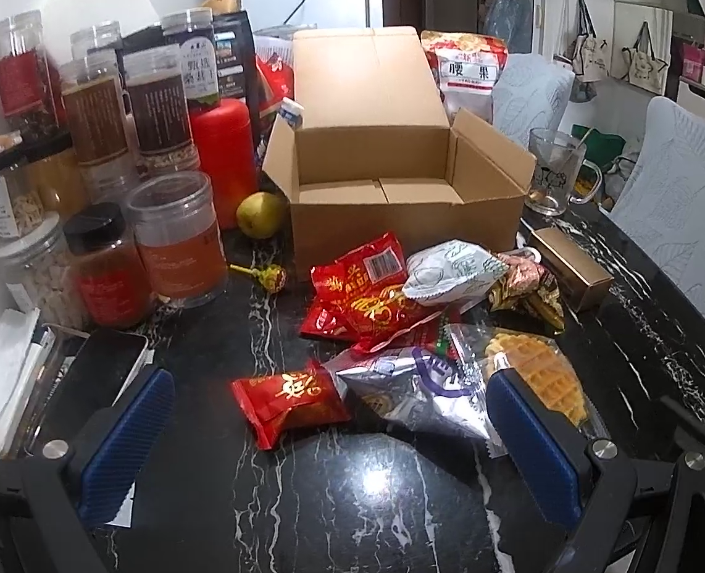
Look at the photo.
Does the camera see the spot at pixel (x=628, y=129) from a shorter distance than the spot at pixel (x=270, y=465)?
no
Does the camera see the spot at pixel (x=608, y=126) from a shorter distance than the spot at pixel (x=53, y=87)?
no
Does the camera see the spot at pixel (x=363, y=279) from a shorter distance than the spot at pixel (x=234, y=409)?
no
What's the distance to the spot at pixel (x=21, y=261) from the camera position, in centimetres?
23.7
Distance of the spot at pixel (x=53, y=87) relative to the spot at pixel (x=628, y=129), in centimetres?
265.3
